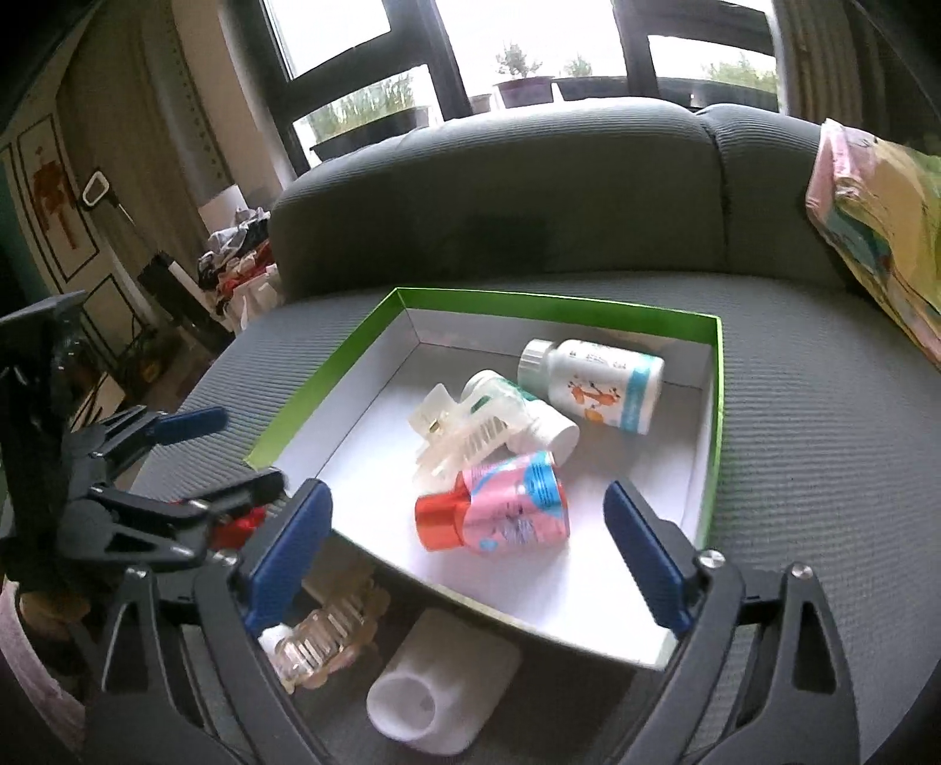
The white pill bottle near (x=599, y=383) is roughly 48 mm across.
The 3D distance between the white pill bottle near (x=599, y=383) and the green-rimmed white box near (x=341, y=431) comes to 213 mm.
Ranking the green-rimmed white box and the white holder near (x=449, y=673) by depth, the farther comes out as the green-rimmed white box.
